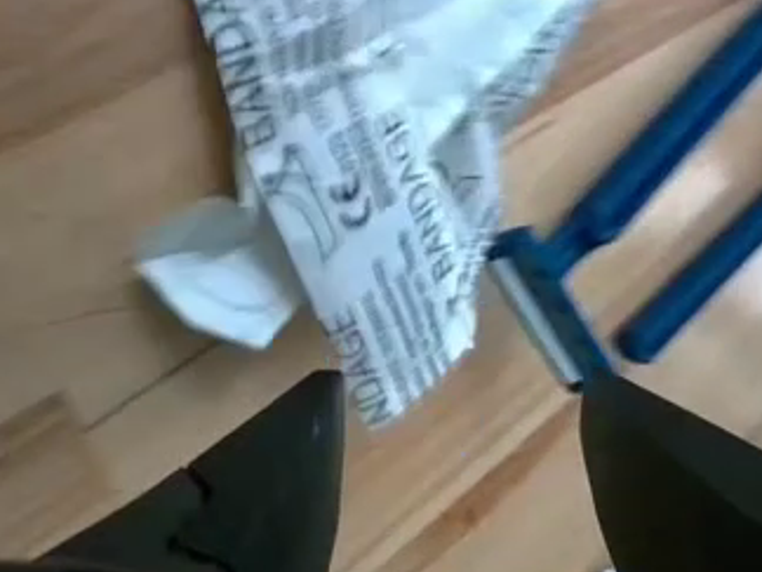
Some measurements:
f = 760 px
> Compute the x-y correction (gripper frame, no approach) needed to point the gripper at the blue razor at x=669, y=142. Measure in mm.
Right: 49 millimeters, up: 28 millimeters.
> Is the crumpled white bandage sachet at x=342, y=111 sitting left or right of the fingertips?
Left.
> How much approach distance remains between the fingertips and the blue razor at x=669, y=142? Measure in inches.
Roughly 2.5 inches.
